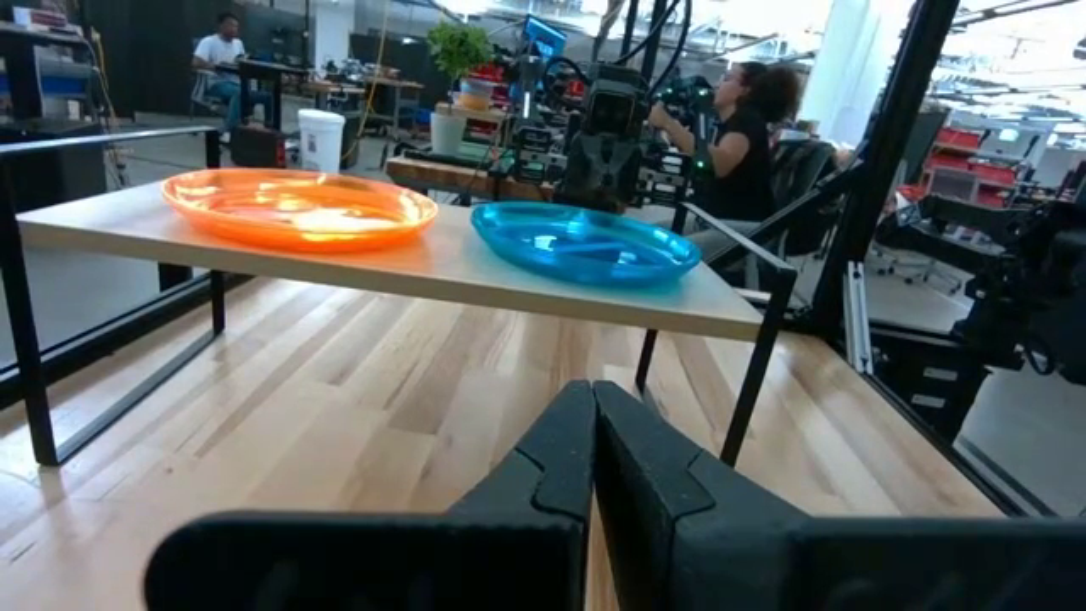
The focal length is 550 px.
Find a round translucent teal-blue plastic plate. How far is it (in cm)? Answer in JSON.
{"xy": [586, 231], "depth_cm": 42.7}
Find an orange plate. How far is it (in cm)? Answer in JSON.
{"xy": [345, 201], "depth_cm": 40.8}
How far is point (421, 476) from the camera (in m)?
0.379
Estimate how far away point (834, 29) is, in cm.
412.5
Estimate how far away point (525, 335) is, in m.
0.642
